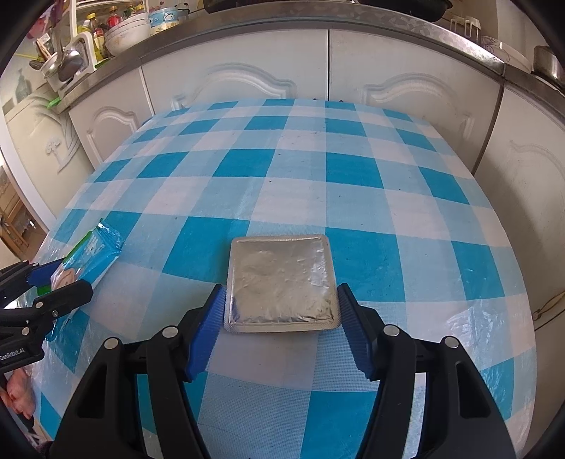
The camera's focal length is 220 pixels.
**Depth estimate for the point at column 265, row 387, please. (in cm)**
9.3 centimeters

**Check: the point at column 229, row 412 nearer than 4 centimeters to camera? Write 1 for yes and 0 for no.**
0

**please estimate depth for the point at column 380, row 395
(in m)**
0.046 meters

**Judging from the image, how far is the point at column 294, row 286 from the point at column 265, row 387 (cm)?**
5.9 centimeters

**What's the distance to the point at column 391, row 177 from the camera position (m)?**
0.197 meters

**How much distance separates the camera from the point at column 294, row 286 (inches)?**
4.6 inches

